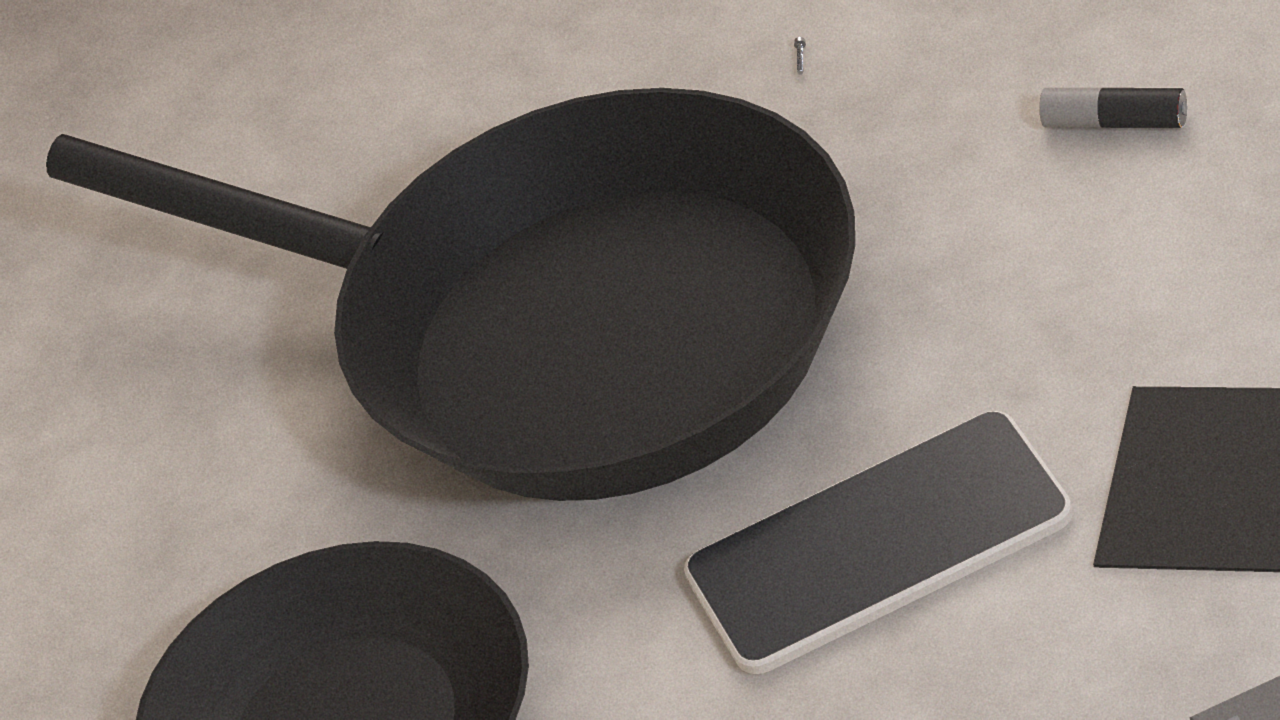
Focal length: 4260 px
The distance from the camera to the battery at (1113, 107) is 1.9m.
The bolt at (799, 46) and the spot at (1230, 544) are 0.4m apart.
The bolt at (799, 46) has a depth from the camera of 2.0m.
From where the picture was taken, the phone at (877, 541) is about 1.8m away.
